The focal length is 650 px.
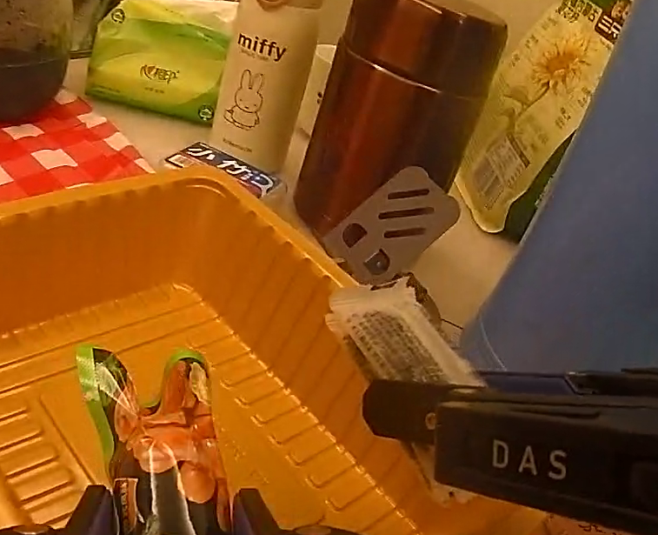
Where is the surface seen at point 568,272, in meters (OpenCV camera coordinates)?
(0.139, 0.000, 0.358)

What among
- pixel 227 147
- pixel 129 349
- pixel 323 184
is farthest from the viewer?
pixel 227 147

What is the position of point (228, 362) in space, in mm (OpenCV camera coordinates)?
(-55, 52, 353)

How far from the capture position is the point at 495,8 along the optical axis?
1.00m

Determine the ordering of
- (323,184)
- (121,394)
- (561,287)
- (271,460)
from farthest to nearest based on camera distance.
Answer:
(323,184) → (561,287) → (271,460) → (121,394)

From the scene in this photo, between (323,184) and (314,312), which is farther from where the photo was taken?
(323,184)

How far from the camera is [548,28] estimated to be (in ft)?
2.07

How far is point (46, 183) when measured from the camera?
43.4 centimetres

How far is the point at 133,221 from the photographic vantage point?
0.35m

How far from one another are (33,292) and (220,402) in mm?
115

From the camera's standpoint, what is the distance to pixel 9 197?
410 millimetres

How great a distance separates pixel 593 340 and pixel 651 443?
0.27 metres

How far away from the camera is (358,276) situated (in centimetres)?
40.3

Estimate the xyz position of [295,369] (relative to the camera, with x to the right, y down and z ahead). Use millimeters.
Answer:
(-18, 55, 350)

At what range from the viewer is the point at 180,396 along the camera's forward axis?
16.1 cm

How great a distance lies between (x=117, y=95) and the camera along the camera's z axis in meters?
0.57

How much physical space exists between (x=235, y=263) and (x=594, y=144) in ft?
0.72

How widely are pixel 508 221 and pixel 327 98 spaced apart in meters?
0.22

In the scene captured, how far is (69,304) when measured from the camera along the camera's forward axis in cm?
33.8

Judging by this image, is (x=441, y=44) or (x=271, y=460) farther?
(x=441, y=44)

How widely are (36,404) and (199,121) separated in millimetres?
366

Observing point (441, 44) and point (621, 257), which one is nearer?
point (621, 257)
